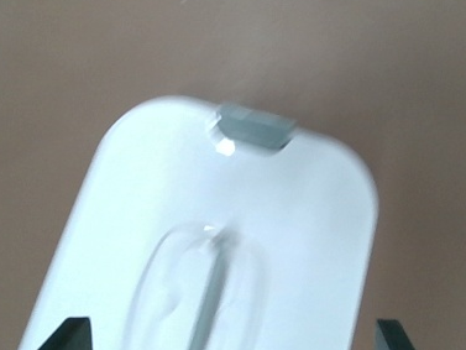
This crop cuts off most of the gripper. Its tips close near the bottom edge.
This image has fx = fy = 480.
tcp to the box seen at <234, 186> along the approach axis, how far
~23.1 centimeters.

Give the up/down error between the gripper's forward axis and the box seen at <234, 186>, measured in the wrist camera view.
2.5 centimeters up.

